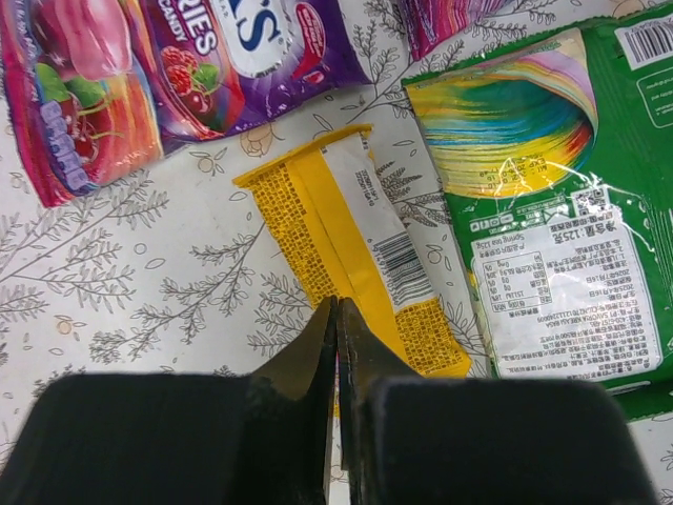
hand lateral shift for the yellow pack:
Right 0.2 cm
the green packet left/right of gripper:
Right
the green packet distance along gripper axis:
5.4 cm
